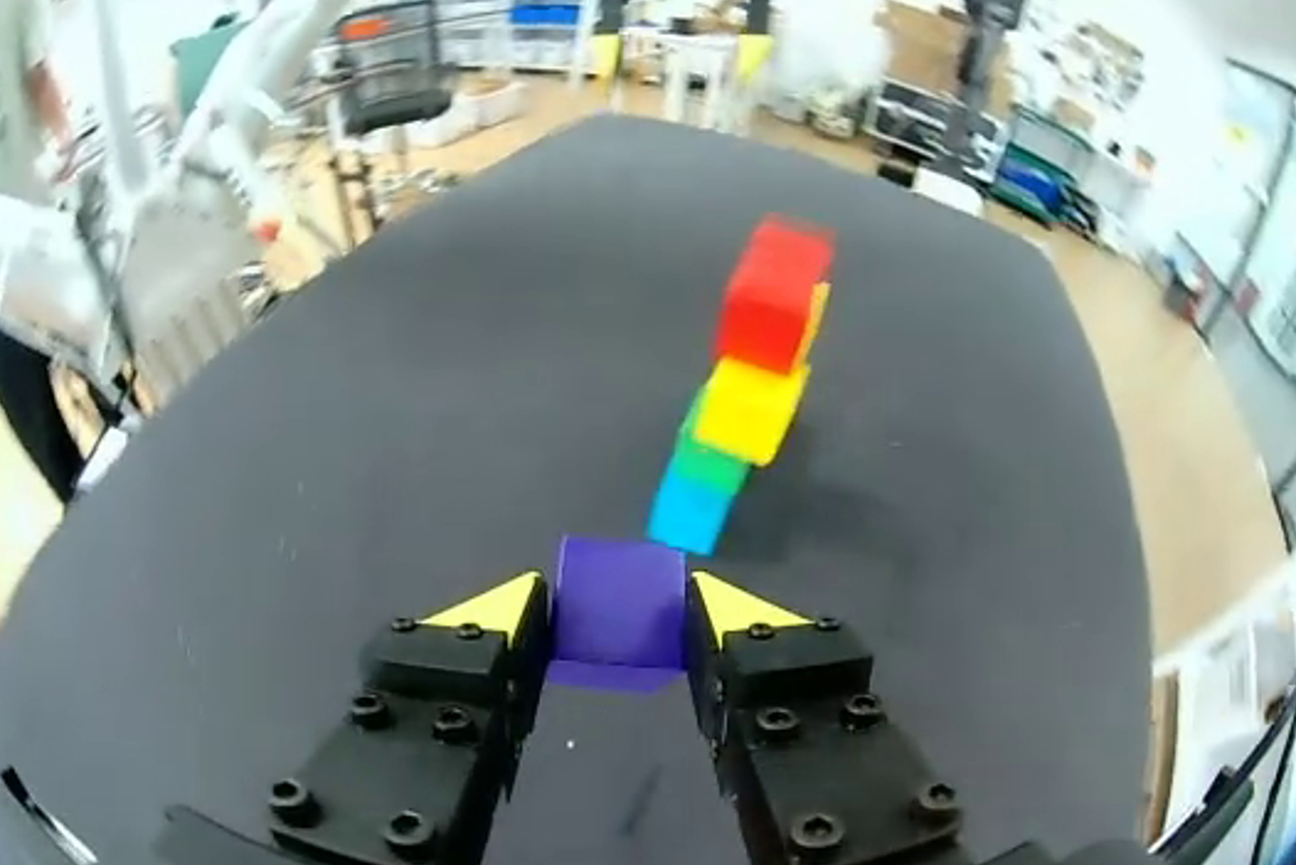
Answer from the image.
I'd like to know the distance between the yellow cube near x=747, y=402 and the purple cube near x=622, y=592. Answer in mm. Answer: They're about 96 mm apart.
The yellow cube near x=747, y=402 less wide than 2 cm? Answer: No
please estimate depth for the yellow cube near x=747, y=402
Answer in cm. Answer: I'd say 18.2 cm.
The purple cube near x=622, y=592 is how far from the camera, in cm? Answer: Close to 10.5 cm.
